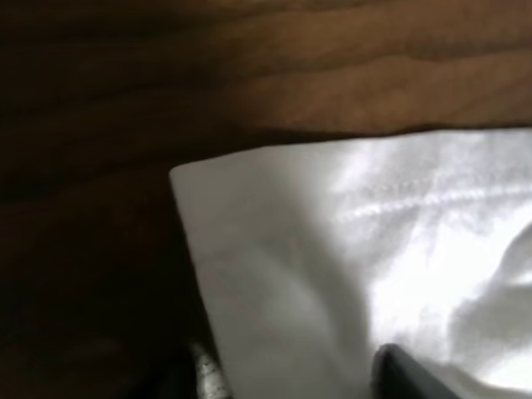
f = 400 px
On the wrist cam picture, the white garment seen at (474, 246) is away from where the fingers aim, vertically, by 17mm up.
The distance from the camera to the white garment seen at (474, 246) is 112mm.
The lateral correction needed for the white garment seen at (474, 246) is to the right.
